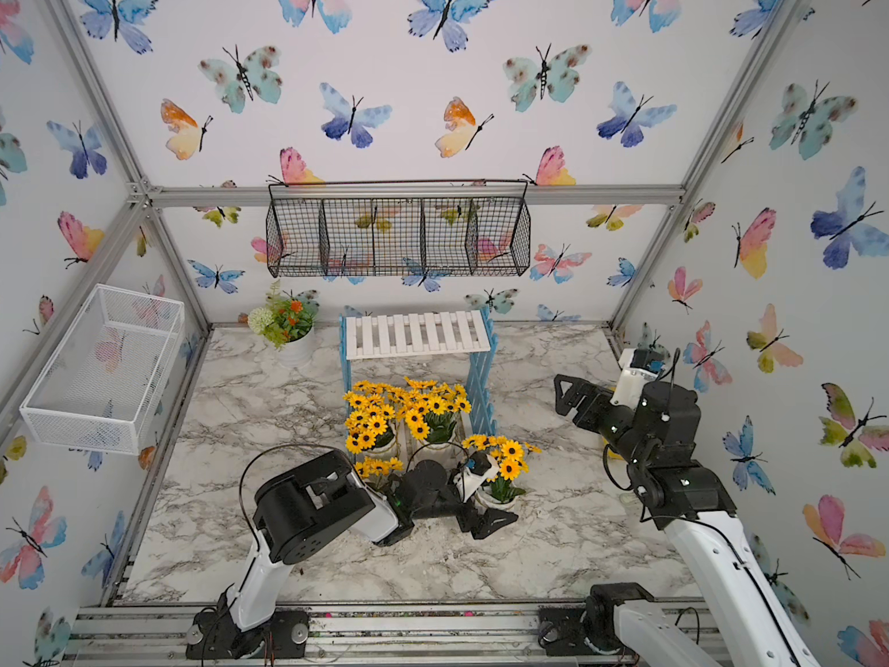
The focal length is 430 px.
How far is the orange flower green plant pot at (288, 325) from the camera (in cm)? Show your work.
Endpoints: (271, 342), (305, 308)
Physical size ≈ 11.4 cm
Apparent size = √((305 − 271)² + (342 − 308)²) = 48 px
Depth = focal length × physical size ÷ apparent size = 430 × 11.4 ÷ 48 = 102.1 cm
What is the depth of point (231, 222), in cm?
102.6
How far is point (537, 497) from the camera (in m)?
0.92
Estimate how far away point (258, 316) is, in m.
1.02
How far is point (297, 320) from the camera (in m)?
1.02
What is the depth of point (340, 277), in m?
1.15
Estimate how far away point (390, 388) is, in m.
0.90
